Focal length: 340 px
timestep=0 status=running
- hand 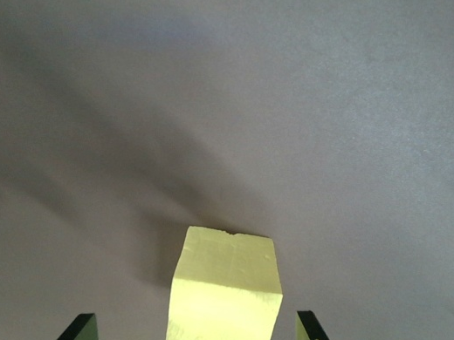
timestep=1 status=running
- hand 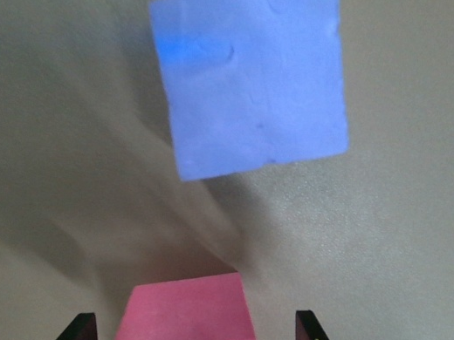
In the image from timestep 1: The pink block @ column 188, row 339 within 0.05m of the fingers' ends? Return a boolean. true
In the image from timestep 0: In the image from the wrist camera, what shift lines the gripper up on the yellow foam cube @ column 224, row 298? To face the yellow foam cube @ column 224, row 298 head-on, the hand should translate 0.014m to the right and 0.000m up.
